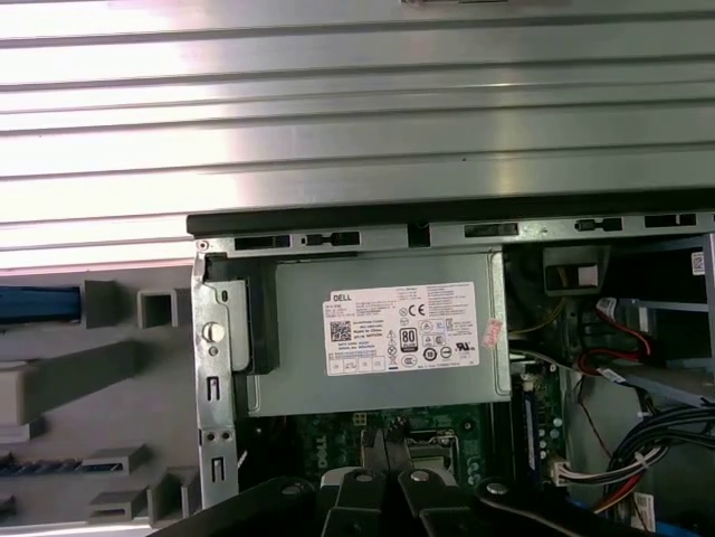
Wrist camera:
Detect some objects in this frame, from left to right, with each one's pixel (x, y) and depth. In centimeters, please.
1. green motherboard: [454, 439]; 36.0 cm
2. green motherboard: [539, 391]; 36.4 cm
3. red wire: [582, 365]; 34.1 cm
4. red wire: [631, 483]; 31.2 cm
5. black cable bundle: [659, 430]; 30.8 cm

